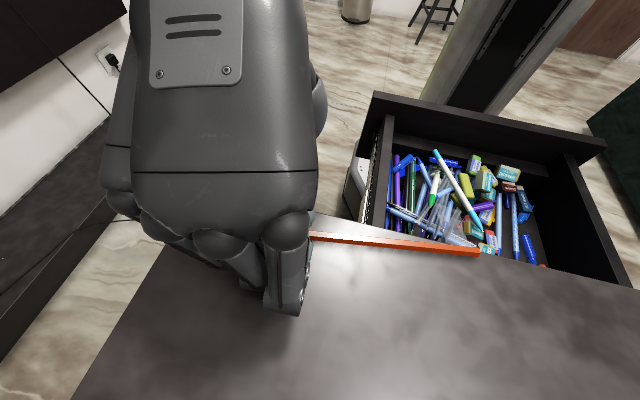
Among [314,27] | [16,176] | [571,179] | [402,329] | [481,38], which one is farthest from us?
[314,27]

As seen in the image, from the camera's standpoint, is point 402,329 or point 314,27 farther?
point 314,27

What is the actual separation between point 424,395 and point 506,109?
1.96 metres

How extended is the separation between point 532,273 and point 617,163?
175.4 cm

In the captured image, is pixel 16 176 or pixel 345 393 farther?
pixel 16 176

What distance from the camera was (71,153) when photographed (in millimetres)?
997

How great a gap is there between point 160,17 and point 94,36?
138.4cm

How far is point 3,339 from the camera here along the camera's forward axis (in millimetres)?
702

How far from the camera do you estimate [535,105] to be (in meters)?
1.63

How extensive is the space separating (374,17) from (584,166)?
1.90m

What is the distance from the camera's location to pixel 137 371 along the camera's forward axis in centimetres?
13.7

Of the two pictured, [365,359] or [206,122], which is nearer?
[206,122]

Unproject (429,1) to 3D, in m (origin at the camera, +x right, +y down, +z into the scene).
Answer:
(0.916, -1.660, 2.042)

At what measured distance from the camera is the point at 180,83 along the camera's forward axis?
0.08 metres

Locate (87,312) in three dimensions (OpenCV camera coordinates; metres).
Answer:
(-0.756, 0.366, 0.794)

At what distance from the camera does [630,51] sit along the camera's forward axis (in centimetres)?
200.5

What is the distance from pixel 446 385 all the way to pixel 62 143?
1409 mm

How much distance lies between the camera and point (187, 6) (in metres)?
0.08

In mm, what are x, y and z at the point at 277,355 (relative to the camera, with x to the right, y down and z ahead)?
(-26, 93, 147)

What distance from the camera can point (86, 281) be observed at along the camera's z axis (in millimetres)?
842

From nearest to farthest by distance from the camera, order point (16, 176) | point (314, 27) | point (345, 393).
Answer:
point (345, 393), point (16, 176), point (314, 27)

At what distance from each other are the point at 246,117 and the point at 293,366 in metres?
0.14

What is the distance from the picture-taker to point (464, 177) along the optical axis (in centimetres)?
33.3
